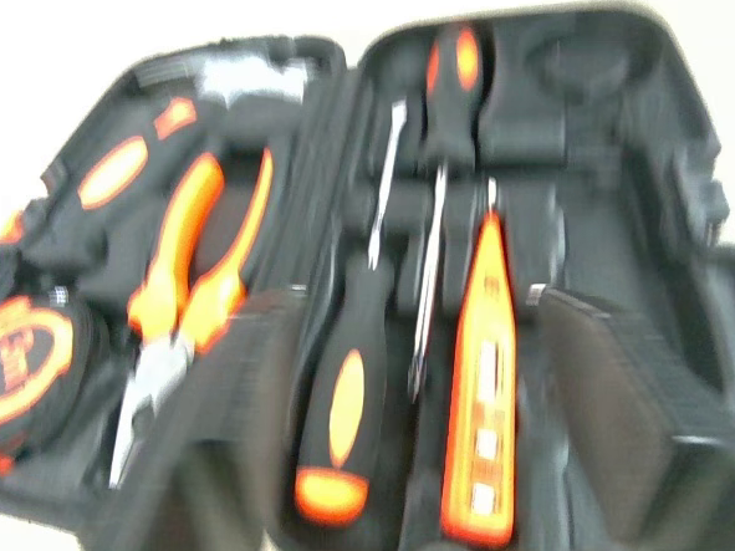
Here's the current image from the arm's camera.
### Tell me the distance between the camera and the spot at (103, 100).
~0.259 m.

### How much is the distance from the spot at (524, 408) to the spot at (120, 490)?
~0.098 m.

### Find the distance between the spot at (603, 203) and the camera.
~0.182 m.

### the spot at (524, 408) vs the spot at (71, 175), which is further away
The spot at (71, 175).

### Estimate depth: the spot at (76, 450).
~0.153 m.

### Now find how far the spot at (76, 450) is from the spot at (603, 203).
~0.200 m.

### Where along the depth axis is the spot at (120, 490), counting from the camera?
~0.086 m.

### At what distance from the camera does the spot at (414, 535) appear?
~0.123 m.

